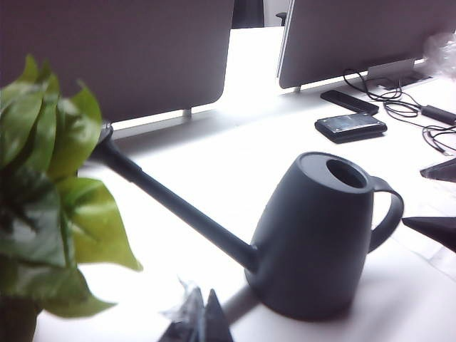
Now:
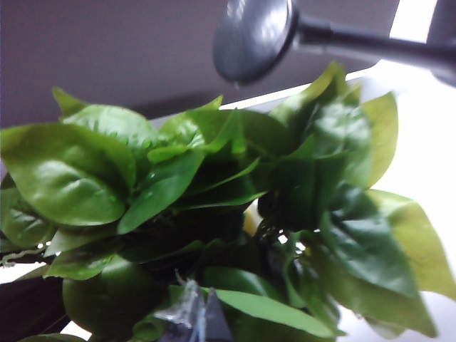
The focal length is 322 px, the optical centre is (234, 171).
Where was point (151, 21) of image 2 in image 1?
out of view
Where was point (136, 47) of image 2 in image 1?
out of view
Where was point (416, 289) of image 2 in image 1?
[63, 262]
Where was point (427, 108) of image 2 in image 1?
[259, 138]
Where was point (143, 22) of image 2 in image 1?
out of view
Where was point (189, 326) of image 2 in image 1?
on the gripper
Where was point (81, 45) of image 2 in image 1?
out of view
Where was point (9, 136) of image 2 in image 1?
out of view
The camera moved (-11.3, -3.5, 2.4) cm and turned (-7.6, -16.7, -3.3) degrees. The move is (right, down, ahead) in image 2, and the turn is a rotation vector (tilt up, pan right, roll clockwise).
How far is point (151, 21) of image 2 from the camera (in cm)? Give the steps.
In image 1: out of view, so can't triangulate
Depth: about 48.4 cm
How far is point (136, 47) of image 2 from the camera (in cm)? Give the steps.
In image 1: out of view, so can't triangulate
Depth: about 49.7 cm
